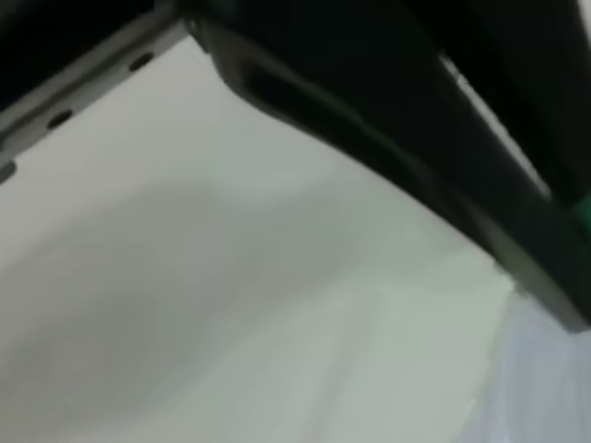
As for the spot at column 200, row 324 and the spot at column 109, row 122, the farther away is the spot at column 109, row 122.
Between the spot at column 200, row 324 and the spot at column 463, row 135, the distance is 30.2cm.
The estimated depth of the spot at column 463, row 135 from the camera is 18.1cm.
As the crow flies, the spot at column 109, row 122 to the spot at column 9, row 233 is 6.4cm.
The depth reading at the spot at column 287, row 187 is 48.5cm.
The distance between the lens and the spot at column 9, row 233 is 57.5cm.
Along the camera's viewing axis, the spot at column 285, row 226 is 47.4cm out.
